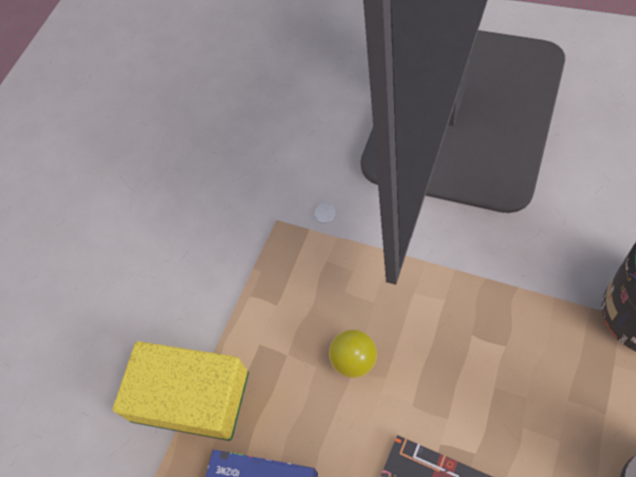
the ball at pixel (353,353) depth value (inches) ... 20.7
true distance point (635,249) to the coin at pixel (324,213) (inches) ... 10.9
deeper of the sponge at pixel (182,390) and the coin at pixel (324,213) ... coin
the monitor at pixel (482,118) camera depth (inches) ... 26.1
